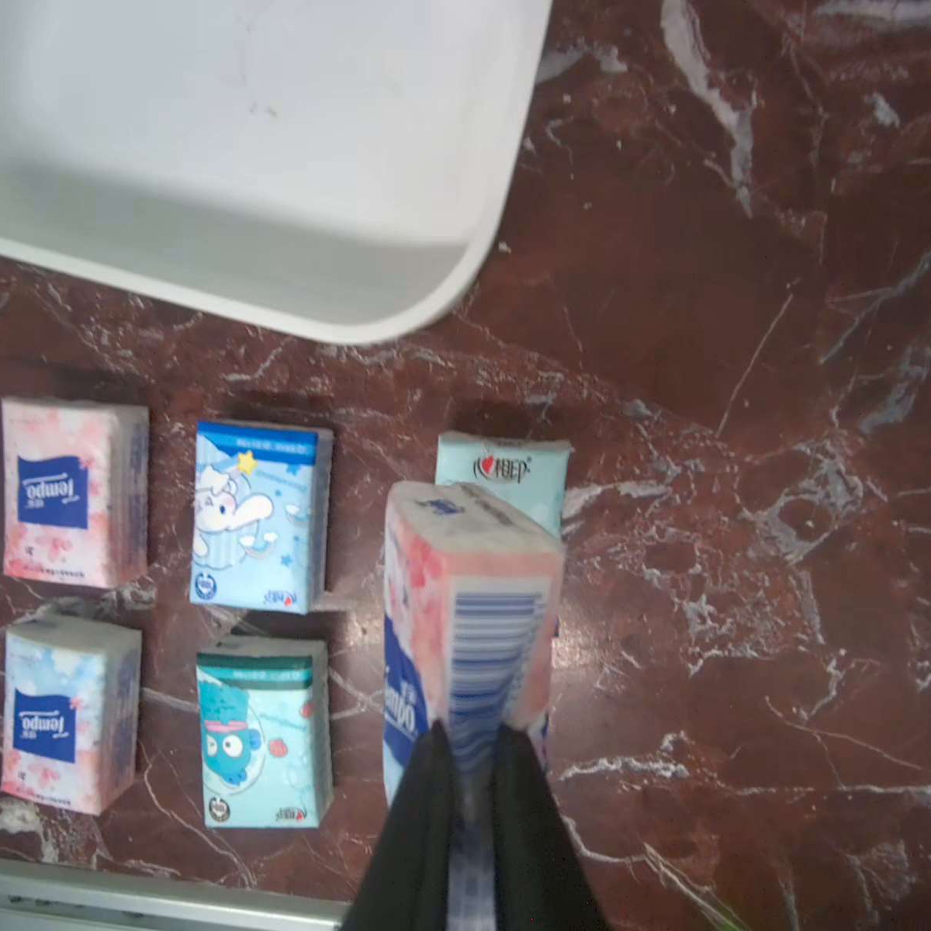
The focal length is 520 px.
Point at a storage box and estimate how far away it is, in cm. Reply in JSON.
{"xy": [178, 119], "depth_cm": 23.0}
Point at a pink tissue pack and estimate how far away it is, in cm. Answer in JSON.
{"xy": [464, 580], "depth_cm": 8.2}
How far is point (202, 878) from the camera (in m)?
0.269
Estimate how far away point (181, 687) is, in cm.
26.1
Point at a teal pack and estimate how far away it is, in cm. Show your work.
Location: (500, 468)
Endpoints: (436, 473), (565, 490)
Span in pixels = √((565 - 436)² + (490 - 473)²) = 130 px
True span ≈ 5.1 cm
Distance from the camera = focal length · true span / span in pixels = 520 · 5.1 / 130 = 20.4 cm
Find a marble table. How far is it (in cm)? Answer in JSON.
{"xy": [865, 403], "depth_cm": 21.5}
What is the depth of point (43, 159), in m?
0.239
